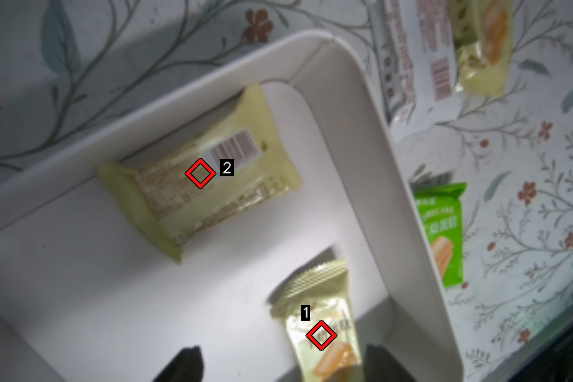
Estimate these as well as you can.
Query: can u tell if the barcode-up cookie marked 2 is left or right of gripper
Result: left
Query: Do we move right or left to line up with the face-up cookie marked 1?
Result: right
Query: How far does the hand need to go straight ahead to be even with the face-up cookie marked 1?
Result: around 4.1 cm
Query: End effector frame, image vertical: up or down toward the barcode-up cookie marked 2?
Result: up
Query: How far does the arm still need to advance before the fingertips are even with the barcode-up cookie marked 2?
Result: around 5.0 cm
